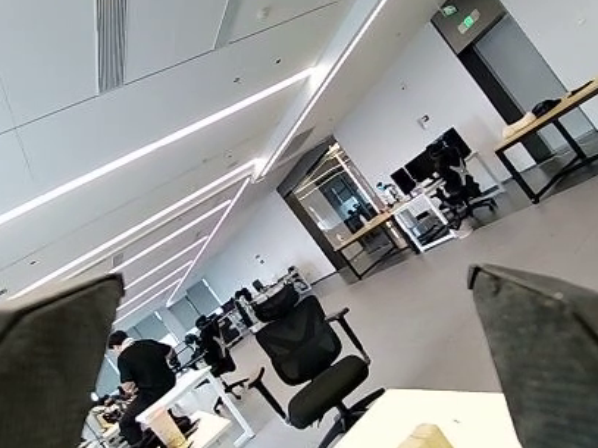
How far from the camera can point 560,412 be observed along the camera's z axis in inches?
2.78

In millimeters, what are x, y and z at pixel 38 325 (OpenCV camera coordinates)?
(-40, 16, 70)

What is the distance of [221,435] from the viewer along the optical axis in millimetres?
1498

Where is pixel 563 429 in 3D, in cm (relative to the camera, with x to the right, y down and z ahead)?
(4.2, 3.3, 7.0)

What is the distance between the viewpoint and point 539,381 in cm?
7.5

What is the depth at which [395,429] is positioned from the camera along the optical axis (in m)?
0.699

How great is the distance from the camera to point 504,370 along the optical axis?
0.285 ft

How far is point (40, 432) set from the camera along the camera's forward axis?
6.7 centimetres

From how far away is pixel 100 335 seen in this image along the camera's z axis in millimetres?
88

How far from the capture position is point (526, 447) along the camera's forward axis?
8.0 centimetres

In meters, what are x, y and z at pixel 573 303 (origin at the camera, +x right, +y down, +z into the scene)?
(0.043, 0.012, 0.068)

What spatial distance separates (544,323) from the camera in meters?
0.073
